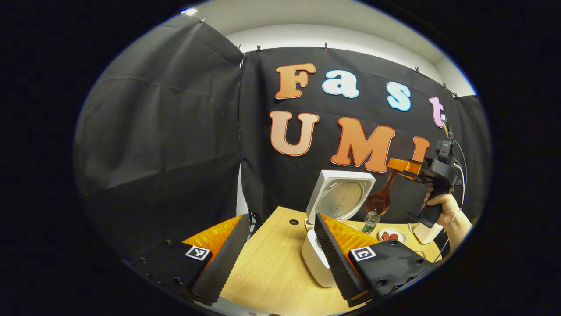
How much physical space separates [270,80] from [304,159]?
665 millimetres

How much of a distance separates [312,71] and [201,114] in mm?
733

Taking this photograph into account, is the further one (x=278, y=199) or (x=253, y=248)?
(x=278, y=199)

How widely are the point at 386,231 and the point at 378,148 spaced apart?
57.3 centimetres

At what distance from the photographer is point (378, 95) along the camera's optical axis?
607 millimetres

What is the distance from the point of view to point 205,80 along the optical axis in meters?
0.567

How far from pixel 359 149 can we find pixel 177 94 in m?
0.986

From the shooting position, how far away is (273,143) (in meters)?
0.919

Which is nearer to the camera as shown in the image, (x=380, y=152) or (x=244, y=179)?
(x=380, y=152)

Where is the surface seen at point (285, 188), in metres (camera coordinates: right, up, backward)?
(0.038, -0.224, -0.954)

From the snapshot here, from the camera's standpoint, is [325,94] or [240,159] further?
[240,159]

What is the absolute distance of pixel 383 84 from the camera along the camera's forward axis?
57.4cm

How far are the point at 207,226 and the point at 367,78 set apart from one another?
4.825ft

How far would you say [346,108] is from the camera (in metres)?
0.700

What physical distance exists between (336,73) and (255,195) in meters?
1.175

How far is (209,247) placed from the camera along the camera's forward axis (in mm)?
76

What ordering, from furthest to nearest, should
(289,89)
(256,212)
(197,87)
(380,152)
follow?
(256,212) → (289,89) → (380,152) → (197,87)

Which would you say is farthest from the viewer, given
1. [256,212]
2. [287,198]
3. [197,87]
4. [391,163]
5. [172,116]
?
[256,212]

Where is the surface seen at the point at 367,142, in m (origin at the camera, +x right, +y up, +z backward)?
(0.494, 0.112, -0.685)

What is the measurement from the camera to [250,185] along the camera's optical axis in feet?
3.475

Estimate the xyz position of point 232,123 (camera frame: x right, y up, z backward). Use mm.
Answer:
(-331, 286, -886)

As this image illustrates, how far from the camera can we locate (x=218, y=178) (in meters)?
0.798

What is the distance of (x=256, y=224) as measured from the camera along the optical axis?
1.134 m
